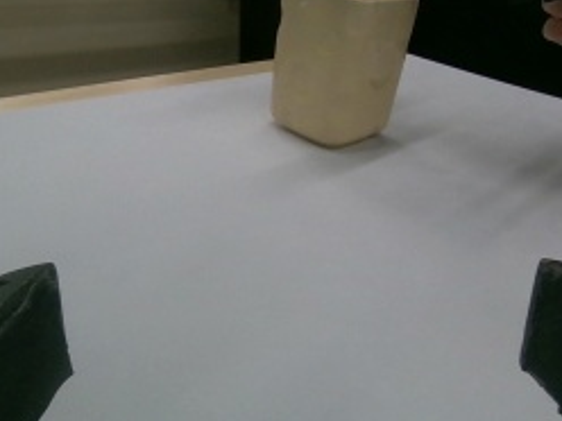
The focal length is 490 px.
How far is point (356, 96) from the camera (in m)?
0.362
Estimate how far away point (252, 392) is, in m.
0.189
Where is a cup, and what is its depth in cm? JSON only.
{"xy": [343, 32], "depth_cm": 33.5}
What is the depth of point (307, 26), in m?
0.351
